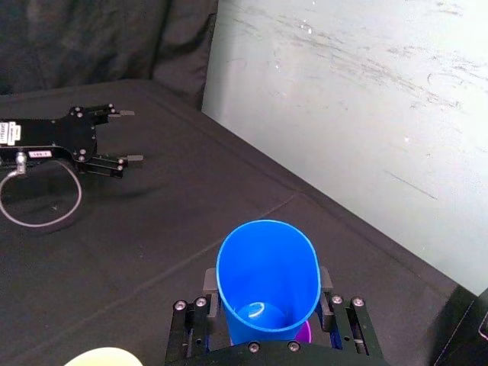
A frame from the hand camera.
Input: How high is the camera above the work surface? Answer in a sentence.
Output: The camera is at 30.6 centimetres.
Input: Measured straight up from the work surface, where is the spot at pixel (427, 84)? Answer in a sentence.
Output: It's 15.7 centimetres up.
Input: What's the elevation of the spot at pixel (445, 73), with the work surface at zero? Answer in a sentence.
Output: It's 18.4 centimetres up.
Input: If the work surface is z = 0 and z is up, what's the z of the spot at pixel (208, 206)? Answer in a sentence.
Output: Its height is 0.0 centimetres.
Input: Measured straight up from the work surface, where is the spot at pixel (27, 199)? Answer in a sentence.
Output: Its height is 0.0 centimetres.
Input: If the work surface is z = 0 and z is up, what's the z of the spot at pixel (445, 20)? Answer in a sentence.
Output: It's 26.2 centimetres up.
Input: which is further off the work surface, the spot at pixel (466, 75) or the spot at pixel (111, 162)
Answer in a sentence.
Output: It's the spot at pixel (466, 75).
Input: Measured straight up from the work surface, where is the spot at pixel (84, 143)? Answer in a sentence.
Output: It's 10.6 centimetres up.
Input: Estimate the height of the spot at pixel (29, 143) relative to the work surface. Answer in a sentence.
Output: It's 11.1 centimetres up.
